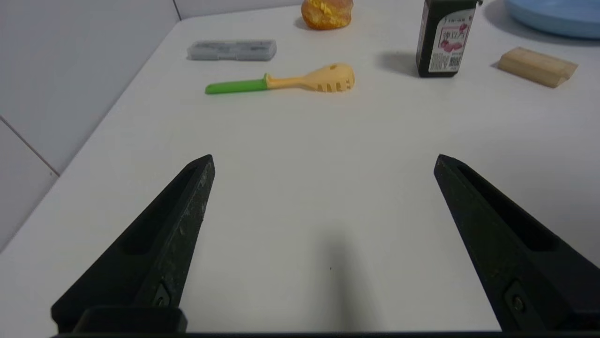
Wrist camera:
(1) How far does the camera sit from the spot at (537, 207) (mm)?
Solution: 202 millimeters.
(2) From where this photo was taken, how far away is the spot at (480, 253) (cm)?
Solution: 9.3 centimeters.
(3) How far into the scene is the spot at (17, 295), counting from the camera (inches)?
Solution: 7.8 inches.
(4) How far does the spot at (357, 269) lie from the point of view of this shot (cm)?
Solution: 18.6 centimeters.
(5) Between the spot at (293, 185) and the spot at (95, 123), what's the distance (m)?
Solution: 0.256 meters.
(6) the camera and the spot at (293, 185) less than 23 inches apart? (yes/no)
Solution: Yes.
